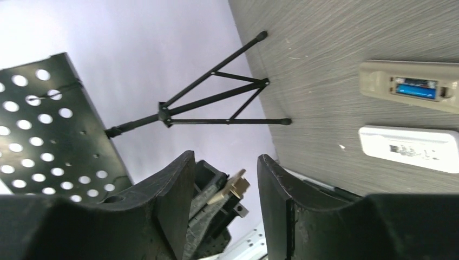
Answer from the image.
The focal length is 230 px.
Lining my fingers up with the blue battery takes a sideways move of 213 millimetres to the right.
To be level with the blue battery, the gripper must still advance 125 millimetres.
